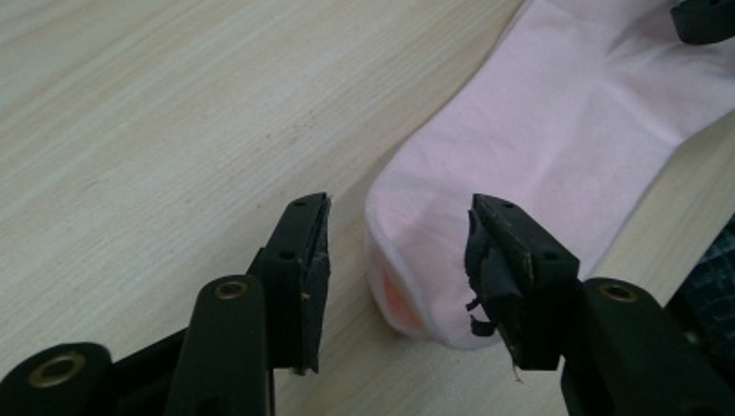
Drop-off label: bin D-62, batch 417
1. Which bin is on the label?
Bin D-62
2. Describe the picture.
Two black gripper jaws are open over a pale pink, sock-like piece of fabric lying on a light wood-grain surface.
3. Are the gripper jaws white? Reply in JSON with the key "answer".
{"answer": "no"}
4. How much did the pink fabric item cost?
I can't tell its price from the photo.
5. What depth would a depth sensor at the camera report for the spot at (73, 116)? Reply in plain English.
The spot at (73, 116) has a depth from the camera of 15.0 centimetres.
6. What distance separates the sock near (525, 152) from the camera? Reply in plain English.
From where the picture was taken, the sock near (525, 152) is about 16.2 centimetres away.
